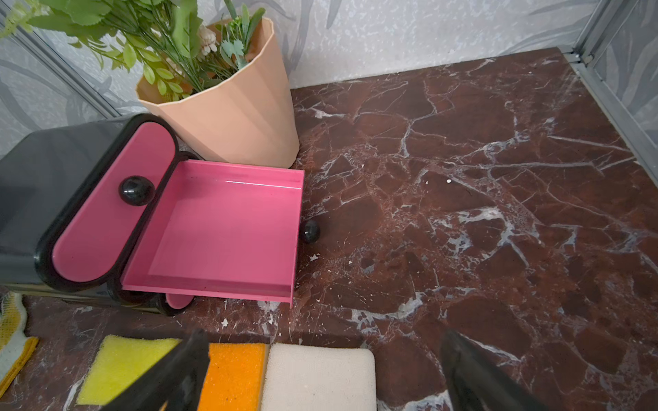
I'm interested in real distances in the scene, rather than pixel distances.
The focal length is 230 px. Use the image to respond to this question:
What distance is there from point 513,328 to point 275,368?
0.248m

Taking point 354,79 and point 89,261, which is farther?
point 354,79

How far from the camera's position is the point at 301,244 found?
1.119 feet

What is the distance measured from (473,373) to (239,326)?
0.956 feet

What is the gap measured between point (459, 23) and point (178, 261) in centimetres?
61.2

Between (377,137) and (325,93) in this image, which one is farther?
(325,93)

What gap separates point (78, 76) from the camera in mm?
648

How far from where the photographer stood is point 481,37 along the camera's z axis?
45.5 cm

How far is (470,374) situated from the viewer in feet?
0.246

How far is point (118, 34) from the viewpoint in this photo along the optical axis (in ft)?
0.939

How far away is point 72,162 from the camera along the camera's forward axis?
23.9cm

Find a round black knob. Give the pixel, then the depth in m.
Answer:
[136, 190], 0.235 m

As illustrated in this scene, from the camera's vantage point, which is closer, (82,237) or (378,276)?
(82,237)

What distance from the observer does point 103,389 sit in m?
0.283

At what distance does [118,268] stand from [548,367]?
43.1 centimetres

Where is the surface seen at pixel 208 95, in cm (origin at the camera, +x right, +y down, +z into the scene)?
(-12.5, -11.6, 25.5)

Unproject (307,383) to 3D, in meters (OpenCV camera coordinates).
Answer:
(-0.013, 0.163, 0.230)

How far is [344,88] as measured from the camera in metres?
0.506
